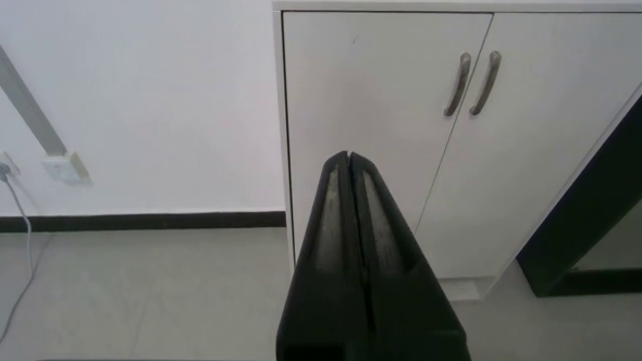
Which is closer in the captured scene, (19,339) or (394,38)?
(394,38)

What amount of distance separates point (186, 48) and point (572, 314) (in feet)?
3.429

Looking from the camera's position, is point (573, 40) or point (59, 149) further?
point (59, 149)

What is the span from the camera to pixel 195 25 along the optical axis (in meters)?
0.611

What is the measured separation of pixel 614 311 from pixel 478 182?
0.650 metres

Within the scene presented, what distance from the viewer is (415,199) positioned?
1.909ft

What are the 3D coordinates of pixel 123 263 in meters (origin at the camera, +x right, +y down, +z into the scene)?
(-0.504, 0.212, 0.914)

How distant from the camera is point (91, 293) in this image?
0.866 metres

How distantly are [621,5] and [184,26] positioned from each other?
60.5cm

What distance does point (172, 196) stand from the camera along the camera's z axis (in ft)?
2.974

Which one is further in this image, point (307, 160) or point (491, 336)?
point (491, 336)

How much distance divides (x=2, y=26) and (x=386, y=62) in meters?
0.656

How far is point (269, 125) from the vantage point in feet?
2.508

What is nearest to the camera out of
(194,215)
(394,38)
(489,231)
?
(394,38)

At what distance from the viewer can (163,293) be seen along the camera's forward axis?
0.869 m

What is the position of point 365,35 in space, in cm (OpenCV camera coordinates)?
(4.5, -15.0, 36.9)

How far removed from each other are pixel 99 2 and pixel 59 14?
0.248 feet

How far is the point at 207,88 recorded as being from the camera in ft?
2.280

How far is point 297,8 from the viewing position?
341 millimetres

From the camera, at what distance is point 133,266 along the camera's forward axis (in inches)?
35.85

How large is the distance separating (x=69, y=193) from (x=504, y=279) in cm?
111.6

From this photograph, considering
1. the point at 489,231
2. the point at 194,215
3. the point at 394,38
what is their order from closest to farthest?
the point at 394,38, the point at 489,231, the point at 194,215

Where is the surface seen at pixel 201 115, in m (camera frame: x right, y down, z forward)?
(-0.245, -0.134, 0.740)
